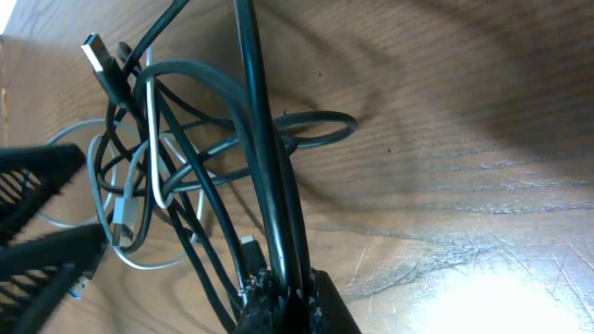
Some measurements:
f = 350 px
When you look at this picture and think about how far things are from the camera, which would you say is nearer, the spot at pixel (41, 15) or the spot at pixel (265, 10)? The spot at pixel (265, 10).
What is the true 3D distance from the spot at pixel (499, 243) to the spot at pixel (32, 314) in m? 0.202 m.
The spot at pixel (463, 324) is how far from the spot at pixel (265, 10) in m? 0.220 m.
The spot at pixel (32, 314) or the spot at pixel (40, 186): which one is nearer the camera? The spot at pixel (32, 314).
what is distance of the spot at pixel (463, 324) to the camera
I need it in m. 0.164 m.
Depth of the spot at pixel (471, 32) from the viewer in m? 0.159 m.
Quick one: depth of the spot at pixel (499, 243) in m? 0.154 m.
